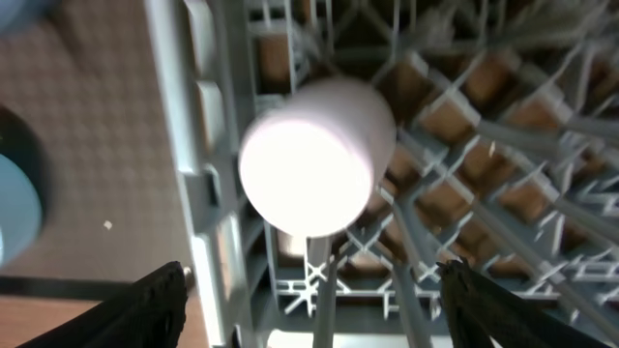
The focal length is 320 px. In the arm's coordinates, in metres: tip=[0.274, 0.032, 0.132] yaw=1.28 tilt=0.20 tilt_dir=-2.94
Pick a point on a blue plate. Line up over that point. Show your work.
Blue plate: at (20, 202)
Going straight down, the gripper lands at: (315, 233)
Offset right in the picture ≈ -0.241 m
Offset up in the picture ≈ -0.027 m (as if seen from straight overhead; perspective puts the point's pixel above the landing spot)
Picture right, in the arm's axes = (cos(yaw), sin(yaw)) = (cos(1.28), sin(1.28)) = (0.287, 0.958)
Picture up, in the arm's axes = (-sin(yaw), cos(yaw)) = (-0.958, 0.287)
Move = offset right × picture right + offset up × picture up = -0.241 × (0.287, 0.958) + (-0.027) × (-0.958, 0.287) = (-0.043, -0.239) m
Target = tip + move = (0.274, 0.032) + (-0.043, -0.239) = (0.231, -0.207) m
Length of the move = √((-0.043)² + (-0.239)²) = 0.243 m
Already lined up (within 0.02 m)? 0.243 ≥ 0.02, so no
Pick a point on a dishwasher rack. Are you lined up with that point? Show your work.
Dishwasher rack: at (263, 295)
Going straight down, the gripper lands at: (315, 233)
Offset right in the picture ≈ -0.047 m
Offset up in the picture ≈ -0.100 m
Picture right, in the arm's axes = (cos(yaw), sin(yaw)) = (cos(1.28), sin(1.28)) = (0.287, 0.958)
Picture up, in the arm's axes = (-sin(yaw), cos(yaw)) = (-0.958, 0.287)
Move = offset right × picture right + offset up × picture up = -0.047 × (0.287, 0.958) + (-0.100) × (-0.958, 0.287) = (0.082, -0.074) m
Target = tip + move = (0.274, 0.032) + (0.082, -0.074) = (0.356, -0.042) m
Length of the move = √(0.082² + (-0.074)²) = 0.110 m
Lined up (within 0.02 m)? 0.110 ≥ 0.02, so no
